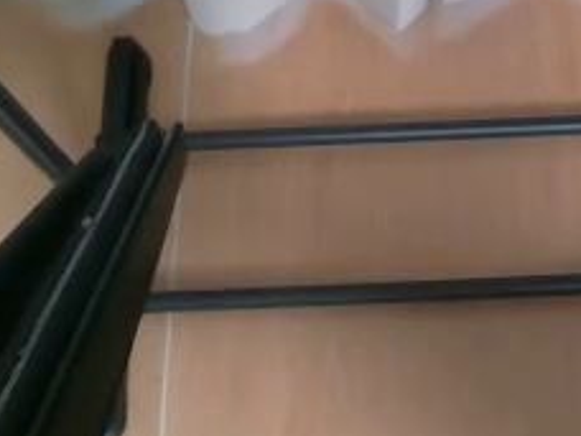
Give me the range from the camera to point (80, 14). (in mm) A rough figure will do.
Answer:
approximately 926 mm
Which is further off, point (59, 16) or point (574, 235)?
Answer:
point (59, 16)
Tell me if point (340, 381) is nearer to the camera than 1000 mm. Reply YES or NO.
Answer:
YES
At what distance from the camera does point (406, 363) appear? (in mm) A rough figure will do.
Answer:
approximately 770 mm
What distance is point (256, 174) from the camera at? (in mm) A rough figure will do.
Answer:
approximately 862 mm
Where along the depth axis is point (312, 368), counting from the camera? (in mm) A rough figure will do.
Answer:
approximately 784 mm
